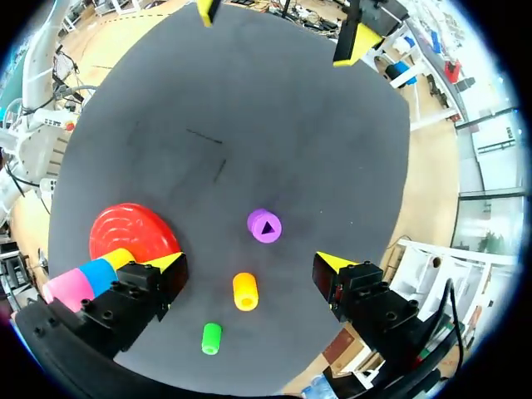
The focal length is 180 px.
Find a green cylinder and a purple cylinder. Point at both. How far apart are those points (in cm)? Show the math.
Green cylinder: pixel (211, 330), depth ≈ 20.3 cm
Purple cylinder: pixel (264, 226), depth ≈ 18.8 cm
Gap in the image plane ≈ 19.0 cm
Depth gap = 20.3 - 18.8 = 1.5 cm
Total distance = √(gap in the image plane² + depth gap²) = √(19.0² + 1.5²) = 19.1 cm
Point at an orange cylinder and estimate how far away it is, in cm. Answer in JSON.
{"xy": [244, 283], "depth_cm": 20.2}
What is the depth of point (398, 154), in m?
0.251
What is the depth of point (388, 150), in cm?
24.9
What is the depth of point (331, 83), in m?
0.243
